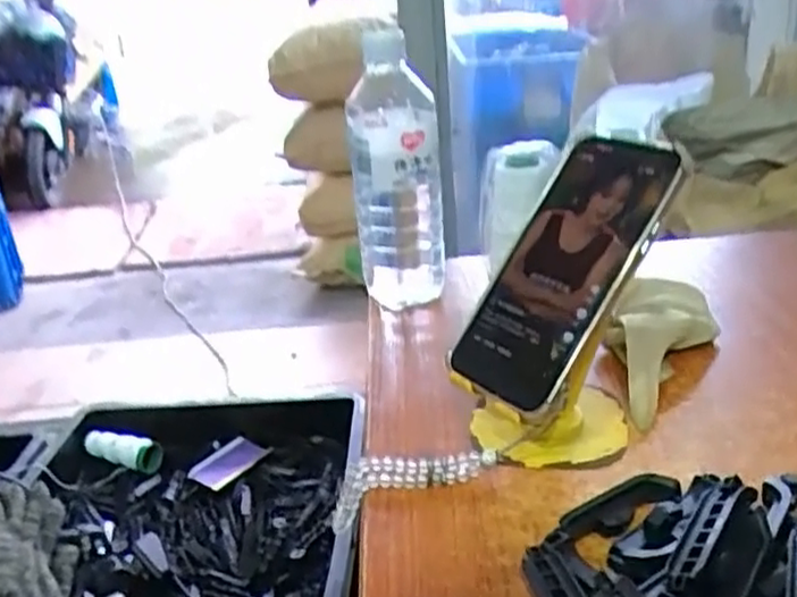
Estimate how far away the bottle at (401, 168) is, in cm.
62.2
